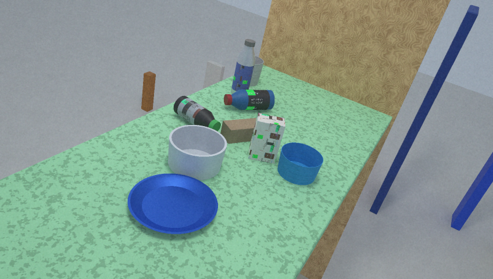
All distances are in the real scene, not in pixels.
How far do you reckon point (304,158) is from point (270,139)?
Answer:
4.2 in
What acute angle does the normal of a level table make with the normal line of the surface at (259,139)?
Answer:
90 degrees
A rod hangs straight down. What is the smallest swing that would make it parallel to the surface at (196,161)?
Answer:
3 degrees
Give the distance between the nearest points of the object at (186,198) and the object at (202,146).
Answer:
0.3 in
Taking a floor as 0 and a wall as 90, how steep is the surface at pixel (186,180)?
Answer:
30 degrees
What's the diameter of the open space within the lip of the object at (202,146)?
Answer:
4.3 in
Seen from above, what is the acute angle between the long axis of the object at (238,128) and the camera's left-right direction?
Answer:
29 degrees
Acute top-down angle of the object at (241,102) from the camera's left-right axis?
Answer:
23 degrees
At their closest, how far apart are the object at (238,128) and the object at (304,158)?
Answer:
3.6 in
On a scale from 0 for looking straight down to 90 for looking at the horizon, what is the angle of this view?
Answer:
59 degrees
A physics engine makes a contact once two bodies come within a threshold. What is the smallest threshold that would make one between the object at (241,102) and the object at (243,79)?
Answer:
1.7 in
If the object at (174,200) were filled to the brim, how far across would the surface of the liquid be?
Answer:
6.0 in
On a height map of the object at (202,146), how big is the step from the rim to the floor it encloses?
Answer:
2.3 in
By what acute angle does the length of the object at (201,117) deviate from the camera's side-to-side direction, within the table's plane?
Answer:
41 degrees
